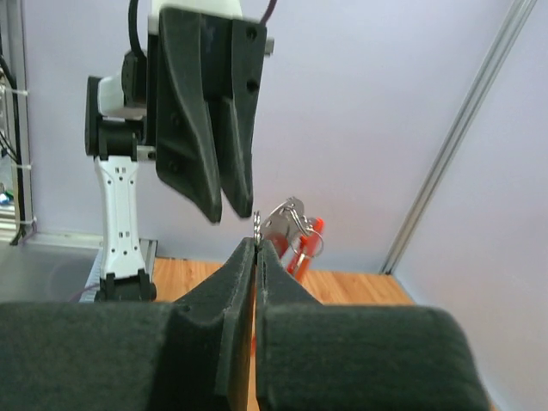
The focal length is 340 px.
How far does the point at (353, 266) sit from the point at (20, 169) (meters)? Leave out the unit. 0.914
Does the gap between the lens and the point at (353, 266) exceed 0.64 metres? yep
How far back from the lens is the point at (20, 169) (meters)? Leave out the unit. 0.703
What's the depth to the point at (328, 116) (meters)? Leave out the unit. 0.820
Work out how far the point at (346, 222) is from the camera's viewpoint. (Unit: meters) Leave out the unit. 0.984
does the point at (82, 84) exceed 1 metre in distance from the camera nope
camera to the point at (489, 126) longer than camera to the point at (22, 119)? yep
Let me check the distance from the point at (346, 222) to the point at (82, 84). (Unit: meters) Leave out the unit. 0.739
